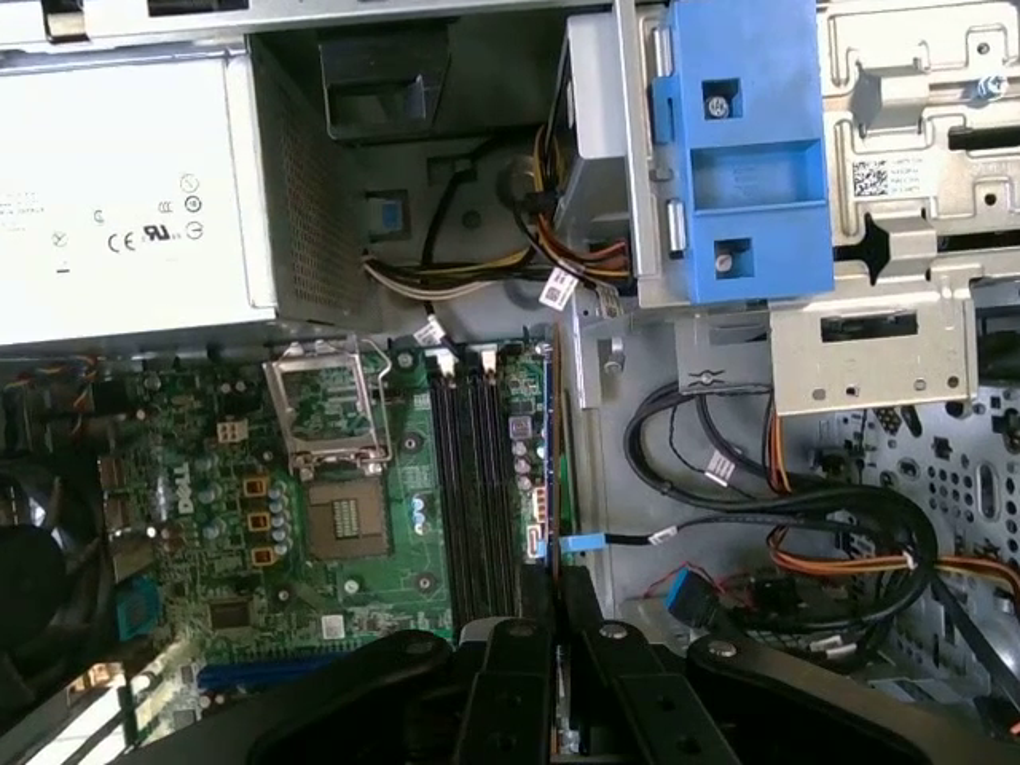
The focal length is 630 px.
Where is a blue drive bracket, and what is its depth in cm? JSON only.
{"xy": [738, 102], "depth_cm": 17.1}
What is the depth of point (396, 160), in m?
0.33
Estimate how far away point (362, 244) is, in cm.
31.1
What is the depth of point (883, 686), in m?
0.24
